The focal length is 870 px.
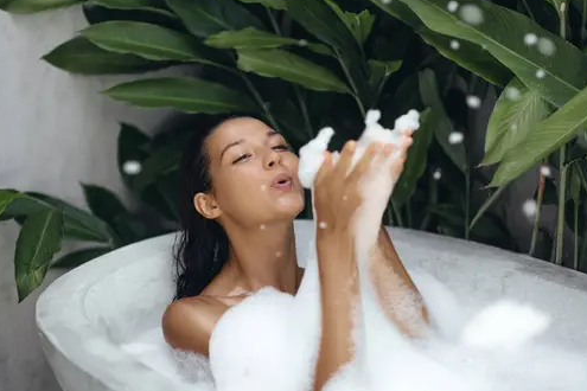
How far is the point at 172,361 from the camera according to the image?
1.18 m

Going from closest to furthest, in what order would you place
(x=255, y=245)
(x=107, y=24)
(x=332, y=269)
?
(x=332, y=269) < (x=255, y=245) < (x=107, y=24)

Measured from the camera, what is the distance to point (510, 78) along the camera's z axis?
3.83 feet

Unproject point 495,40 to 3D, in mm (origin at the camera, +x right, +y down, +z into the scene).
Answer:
(250, -192, 1075)

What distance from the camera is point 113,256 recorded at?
1328mm

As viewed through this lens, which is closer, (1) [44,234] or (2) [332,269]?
(2) [332,269]

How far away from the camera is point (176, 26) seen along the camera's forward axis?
60.9 inches

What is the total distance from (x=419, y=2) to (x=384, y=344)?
0.44 meters

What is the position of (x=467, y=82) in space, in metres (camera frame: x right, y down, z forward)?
(0.30, -0.19, 1.48)

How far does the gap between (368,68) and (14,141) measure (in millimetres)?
609

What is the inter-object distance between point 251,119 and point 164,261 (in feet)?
1.00

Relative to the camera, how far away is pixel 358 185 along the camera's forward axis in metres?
0.95

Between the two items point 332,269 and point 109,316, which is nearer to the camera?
point 332,269

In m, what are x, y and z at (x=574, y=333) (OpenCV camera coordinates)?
(0.39, 0.19, 1.19)

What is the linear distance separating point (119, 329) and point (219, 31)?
0.53 meters

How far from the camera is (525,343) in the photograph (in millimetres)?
1251

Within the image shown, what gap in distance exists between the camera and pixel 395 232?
4.59 feet

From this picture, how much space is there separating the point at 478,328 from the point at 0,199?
2.45 feet

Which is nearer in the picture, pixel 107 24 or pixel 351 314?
pixel 351 314

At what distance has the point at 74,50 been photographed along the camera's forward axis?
1481 millimetres

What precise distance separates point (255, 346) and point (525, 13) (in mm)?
670

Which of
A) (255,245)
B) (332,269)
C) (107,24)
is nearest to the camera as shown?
(332,269)

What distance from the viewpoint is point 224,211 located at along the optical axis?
1.18 meters
